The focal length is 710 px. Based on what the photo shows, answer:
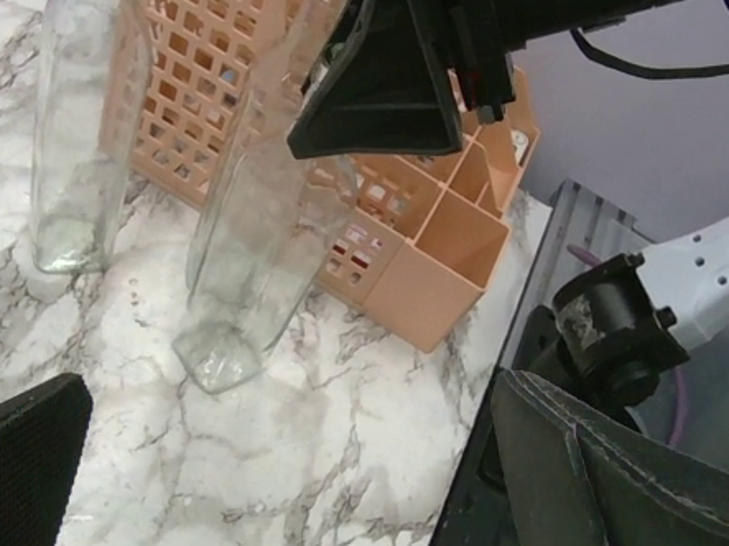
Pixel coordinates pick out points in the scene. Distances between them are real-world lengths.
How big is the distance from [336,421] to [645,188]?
1.556ft

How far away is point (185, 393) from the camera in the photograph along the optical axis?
0.472 metres

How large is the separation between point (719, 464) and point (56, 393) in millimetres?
645

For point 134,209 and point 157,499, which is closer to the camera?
point 157,499

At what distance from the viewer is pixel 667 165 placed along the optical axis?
76.7 centimetres

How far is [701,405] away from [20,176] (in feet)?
2.045

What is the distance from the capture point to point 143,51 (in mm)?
386

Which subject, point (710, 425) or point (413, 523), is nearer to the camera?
point (413, 523)

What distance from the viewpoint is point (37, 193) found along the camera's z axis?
44.6 cm

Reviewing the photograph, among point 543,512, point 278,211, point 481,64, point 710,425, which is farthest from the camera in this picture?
point 710,425

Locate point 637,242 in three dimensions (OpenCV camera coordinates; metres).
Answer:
(0.297, -0.033, 0.797)

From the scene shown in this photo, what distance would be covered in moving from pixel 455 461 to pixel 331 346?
4.95 inches

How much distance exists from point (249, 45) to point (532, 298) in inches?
13.84

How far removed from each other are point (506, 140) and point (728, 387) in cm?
32.3

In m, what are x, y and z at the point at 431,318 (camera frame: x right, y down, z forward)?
(0.051, 0.035, 0.553)

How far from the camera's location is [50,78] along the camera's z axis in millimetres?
379

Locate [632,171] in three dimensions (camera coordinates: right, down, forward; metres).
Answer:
(0.287, -0.108, 0.786)

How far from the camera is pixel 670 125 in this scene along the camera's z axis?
74.1 centimetres

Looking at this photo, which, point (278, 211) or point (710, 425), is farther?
point (710, 425)

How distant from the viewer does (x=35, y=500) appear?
4.60 inches

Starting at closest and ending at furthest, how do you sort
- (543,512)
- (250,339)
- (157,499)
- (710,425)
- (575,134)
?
(543,512)
(157,499)
(250,339)
(710,425)
(575,134)

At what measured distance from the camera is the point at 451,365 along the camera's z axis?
58.3cm

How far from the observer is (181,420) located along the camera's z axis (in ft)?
1.510
